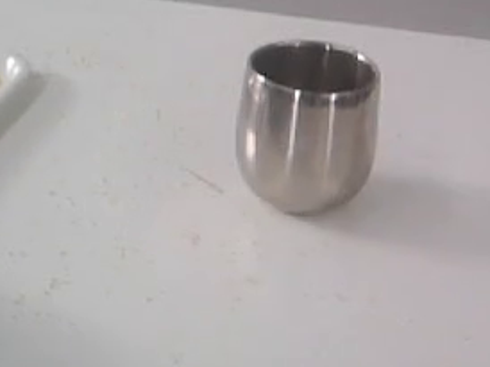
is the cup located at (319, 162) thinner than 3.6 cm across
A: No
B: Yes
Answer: A: No
